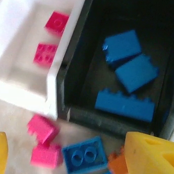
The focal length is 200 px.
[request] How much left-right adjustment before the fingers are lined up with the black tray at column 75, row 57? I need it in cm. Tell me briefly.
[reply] Looks like 1.1 centimeters right.
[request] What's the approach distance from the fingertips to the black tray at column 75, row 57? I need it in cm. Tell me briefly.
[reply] It's 13.4 centimeters.
